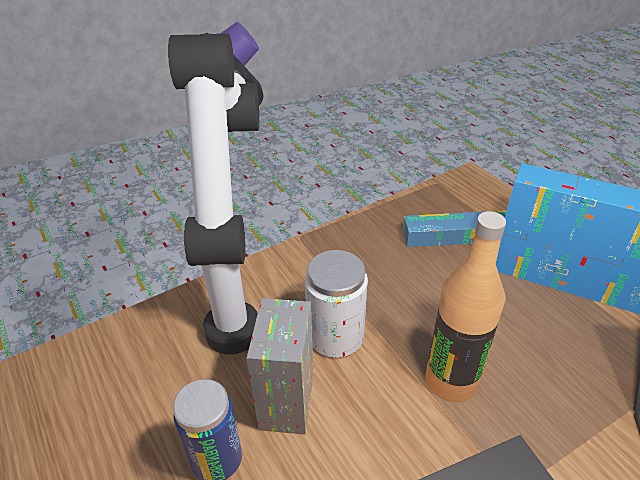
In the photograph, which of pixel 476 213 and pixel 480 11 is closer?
pixel 476 213

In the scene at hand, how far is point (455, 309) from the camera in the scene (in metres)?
0.65

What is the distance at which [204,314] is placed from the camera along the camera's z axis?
89.2 cm

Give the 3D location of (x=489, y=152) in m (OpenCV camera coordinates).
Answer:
(0.905, -0.467, 2.888)

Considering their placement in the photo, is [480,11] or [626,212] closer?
[626,212]

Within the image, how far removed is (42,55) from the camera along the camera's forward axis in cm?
260.5

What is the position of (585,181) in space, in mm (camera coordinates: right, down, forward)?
(407, -90, 830)

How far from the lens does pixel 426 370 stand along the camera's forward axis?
787 millimetres

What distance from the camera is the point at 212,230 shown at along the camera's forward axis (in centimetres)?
70.0

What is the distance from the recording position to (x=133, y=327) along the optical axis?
87.3cm

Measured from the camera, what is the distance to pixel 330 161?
284.3cm

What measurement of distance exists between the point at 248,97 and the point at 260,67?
8.364 feet

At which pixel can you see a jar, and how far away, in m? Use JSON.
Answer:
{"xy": [336, 302], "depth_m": 0.735}

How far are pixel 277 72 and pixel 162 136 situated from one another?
2.523 ft

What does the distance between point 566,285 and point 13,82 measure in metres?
2.69

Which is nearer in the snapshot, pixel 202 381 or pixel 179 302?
pixel 202 381

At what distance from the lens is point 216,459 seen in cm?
64.1

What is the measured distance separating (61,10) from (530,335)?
101.68 inches
